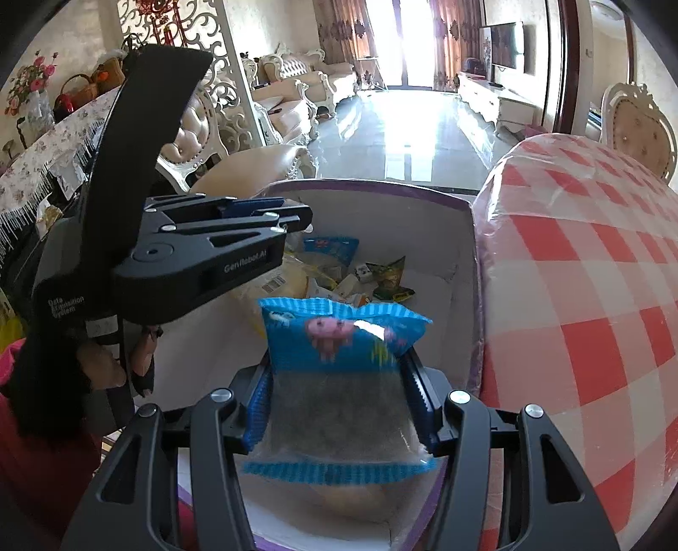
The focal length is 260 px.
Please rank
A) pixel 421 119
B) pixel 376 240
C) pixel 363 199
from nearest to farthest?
1. pixel 363 199
2. pixel 376 240
3. pixel 421 119

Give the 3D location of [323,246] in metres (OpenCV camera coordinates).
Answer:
(-0.021, -0.043, 0.324)

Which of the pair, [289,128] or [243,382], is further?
[289,128]

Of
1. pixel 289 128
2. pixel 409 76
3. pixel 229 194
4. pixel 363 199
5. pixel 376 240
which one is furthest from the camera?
pixel 409 76

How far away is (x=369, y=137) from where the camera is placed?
225.8cm

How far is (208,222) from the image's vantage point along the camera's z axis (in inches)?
4.51

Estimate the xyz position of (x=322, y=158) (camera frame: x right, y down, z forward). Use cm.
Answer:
(-15.1, -104.2, 204.8)

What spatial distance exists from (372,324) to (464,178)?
1922mm

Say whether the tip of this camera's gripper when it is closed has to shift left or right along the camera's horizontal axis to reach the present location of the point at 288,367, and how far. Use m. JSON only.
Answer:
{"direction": "left", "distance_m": 0.021}

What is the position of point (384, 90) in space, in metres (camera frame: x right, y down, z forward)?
(0.808, -3.525, 3.819)

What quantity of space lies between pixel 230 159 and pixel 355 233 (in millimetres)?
1067

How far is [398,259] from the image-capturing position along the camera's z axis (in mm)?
300

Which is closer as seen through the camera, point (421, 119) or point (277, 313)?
point (277, 313)

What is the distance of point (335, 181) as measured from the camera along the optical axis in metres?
0.288

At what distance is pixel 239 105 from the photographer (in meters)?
1.244

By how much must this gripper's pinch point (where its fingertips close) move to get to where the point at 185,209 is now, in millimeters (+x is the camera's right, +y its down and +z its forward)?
(-101, -83, 14)

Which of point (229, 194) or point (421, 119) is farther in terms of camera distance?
point (421, 119)

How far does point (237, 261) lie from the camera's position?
98 millimetres

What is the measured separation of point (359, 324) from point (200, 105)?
1.497 meters

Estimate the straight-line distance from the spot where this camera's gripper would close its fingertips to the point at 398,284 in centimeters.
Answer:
17.8

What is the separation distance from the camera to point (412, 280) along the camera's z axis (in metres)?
0.316

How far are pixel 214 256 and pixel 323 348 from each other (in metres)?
0.053

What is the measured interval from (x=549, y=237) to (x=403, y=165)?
188.4 centimetres

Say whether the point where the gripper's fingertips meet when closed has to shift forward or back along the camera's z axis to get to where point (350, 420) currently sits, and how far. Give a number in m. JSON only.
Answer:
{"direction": "back", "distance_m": 0.049}

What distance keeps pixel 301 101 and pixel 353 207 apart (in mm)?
2195

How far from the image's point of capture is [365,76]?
3.663 m

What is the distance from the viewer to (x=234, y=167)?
1010 millimetres
